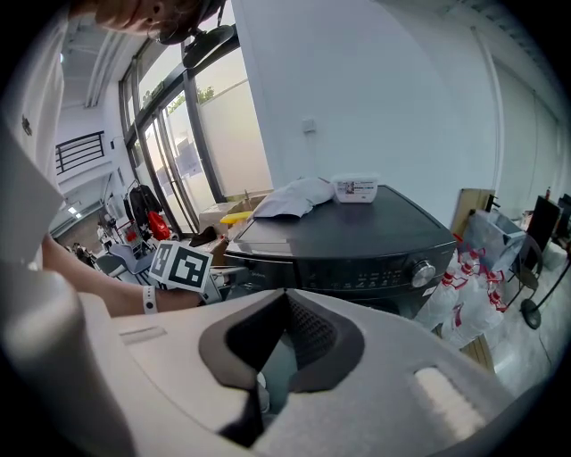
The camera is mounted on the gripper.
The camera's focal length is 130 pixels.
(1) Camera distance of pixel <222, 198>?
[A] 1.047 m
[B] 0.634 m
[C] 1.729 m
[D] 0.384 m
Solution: [C] 1.729 m
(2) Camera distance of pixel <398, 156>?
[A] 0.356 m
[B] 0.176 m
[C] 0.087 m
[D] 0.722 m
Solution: [D] 0.722 m
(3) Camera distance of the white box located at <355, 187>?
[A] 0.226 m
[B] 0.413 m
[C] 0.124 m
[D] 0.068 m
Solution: [B] 0.413 m
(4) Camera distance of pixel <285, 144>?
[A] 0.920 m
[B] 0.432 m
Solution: [A] 0.920 m
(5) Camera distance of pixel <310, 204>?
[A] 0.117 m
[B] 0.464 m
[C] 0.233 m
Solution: [B] 0.464 m
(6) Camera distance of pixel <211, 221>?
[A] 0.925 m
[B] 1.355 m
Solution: [B] 1.355 m
